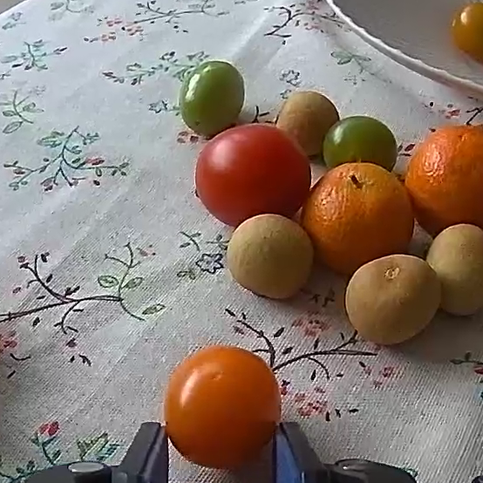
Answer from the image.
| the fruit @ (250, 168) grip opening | 0.038 metres. |
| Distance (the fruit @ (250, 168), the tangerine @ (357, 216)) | 0.038 metres. |
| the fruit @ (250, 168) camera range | 0.204 metres. |
